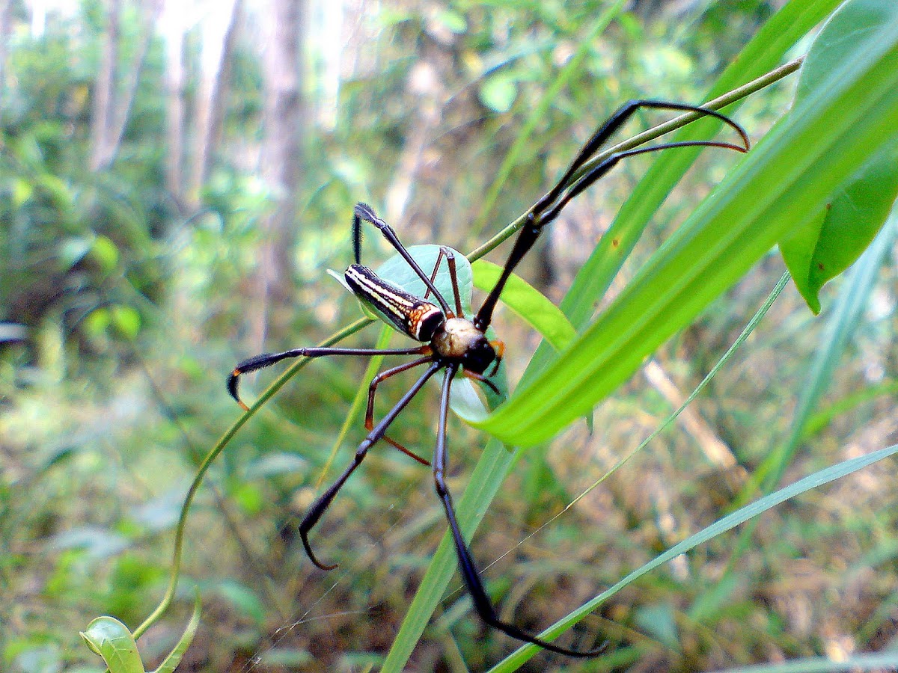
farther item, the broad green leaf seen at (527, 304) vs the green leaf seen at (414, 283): the green leaf
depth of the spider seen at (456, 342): 0.17 meters
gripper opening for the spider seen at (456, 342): 0.11 meters
